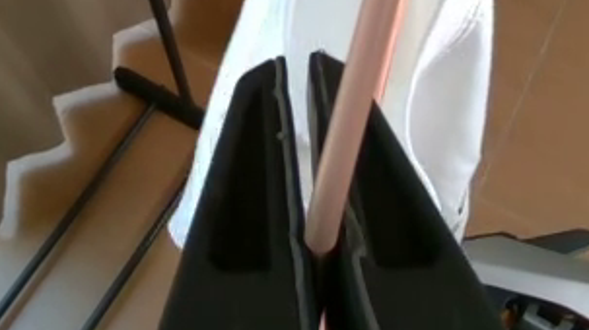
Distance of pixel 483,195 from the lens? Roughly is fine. Approximately 1.28 meters
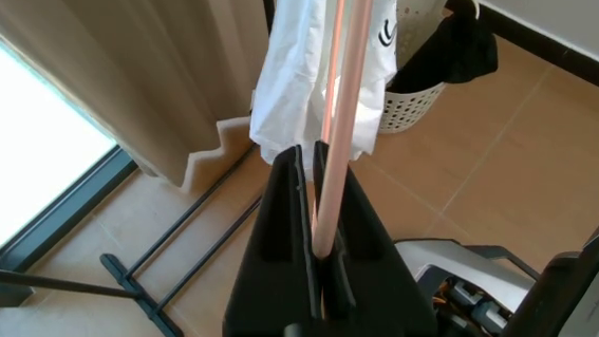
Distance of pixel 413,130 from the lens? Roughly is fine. Approximately 1.35 meters
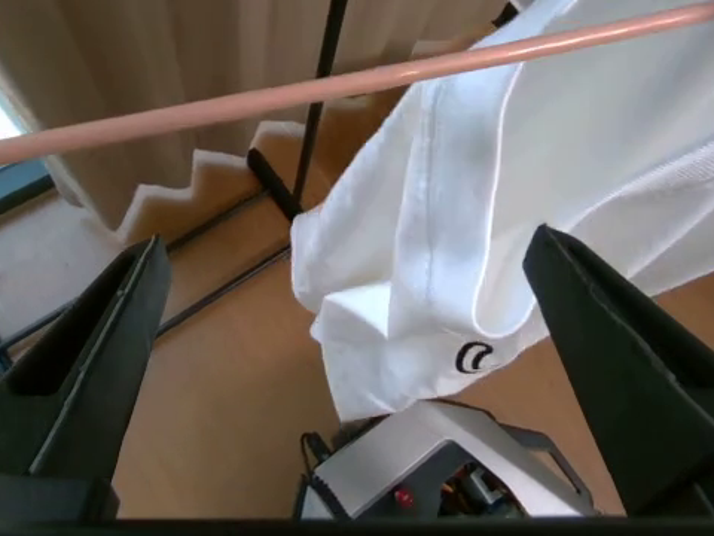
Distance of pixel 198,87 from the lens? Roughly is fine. Approximately 1.00 meters
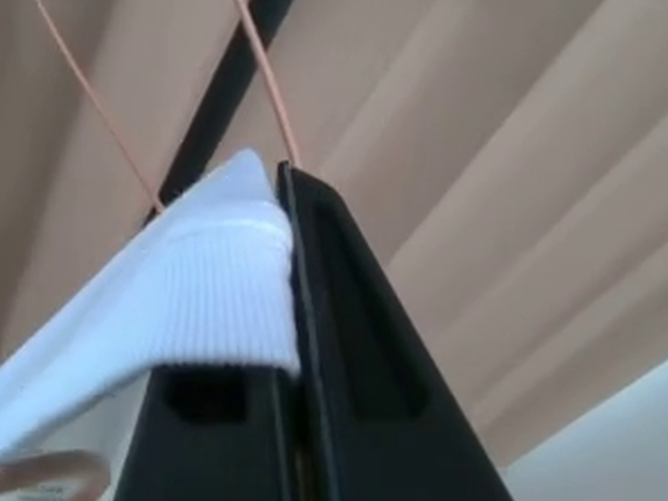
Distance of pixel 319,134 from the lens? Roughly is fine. Approximately 0.66 meters
